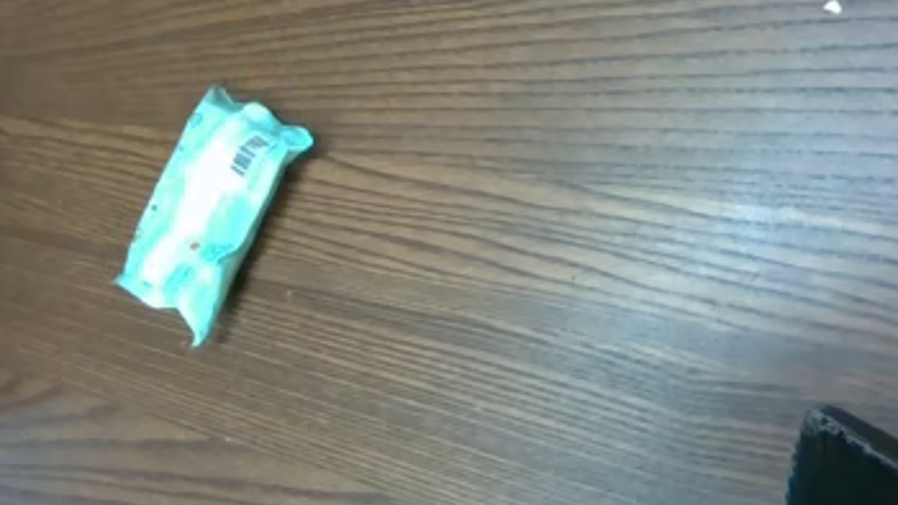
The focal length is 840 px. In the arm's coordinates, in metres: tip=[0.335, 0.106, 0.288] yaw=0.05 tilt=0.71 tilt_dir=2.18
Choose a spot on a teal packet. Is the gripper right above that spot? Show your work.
Teal packet: at (239, 147)
Going straight down, the gripper lands at: (670, 324)
Error right in the image ~ -0.210 m
Error up in the image ~ 0.088 m
Image right, in the arm's axes = (cos(yaw), sin(yaw)) = (cos(0.05), sin(0.05)) = (0.999, 0.050)
Image up, in the arm's axes = (-sin(yaw), cos(yaw)) = (-0.050, 0.999)
Move = error right * image right + error up * image up = -0.210 * (0.999, 0.050) + 0.088 * (-0.050, 0.999) = (-0.214, 0.077) m
Target = tip + move = (0.335, 0.106) + (-0.214, 0.077) = (0.121, 0.183) m
Distance to move = sqrt((-0.214)**2 + 0.077**2) = 0.227 m
Lined up (within 0.02 m)? 0.227 >= 0.02, so no
